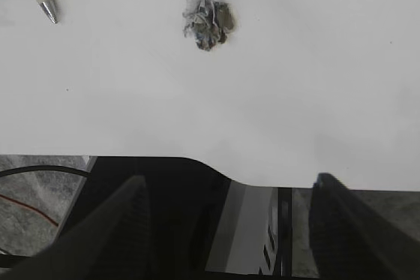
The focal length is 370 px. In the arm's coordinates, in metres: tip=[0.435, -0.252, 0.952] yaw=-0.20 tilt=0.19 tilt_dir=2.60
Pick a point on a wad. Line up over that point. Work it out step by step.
Wad: at (208, 19)
Going straight down, the gripper lands at: (263, 65)
Offset right in the image: about -0.036 m
Offset up in the image: about 0.036 m
Image right, in the arm's axes = (cos(yaw), sin(yaw)) = (cos(-0.20), sin(-0.20)) = (0.980, -0.199)
Image up, in the arm's axes = (-sin(yaw), cos(yaw)) = (0.199, 0.980)
Move = offset right * image right + offset up * image up = -0.036 * (0.980, -0.199) + 0.036 * (0.199, 0.980) = (-0.028, 0.042) m
Target = tip + move = (0.435, -0.252) + (-0.028, 0.042) = (0.407, -0.210) m
Distance to move = sqrt((-0.028)^2 + 0.042^2) = 0.050 m
Lined up already (within 0.02 m)? 0.050 >= 0.02, so no
